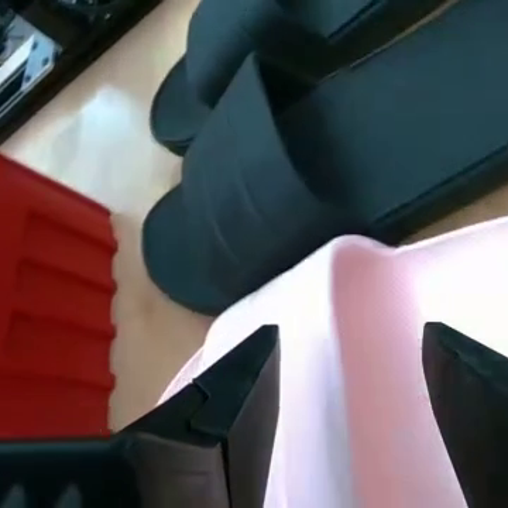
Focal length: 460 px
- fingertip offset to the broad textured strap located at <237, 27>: left 44 mm; up 85 mm; forward 141 mm
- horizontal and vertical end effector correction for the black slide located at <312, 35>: left 9 mm; up 81 mm
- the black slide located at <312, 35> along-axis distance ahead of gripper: 141 mm
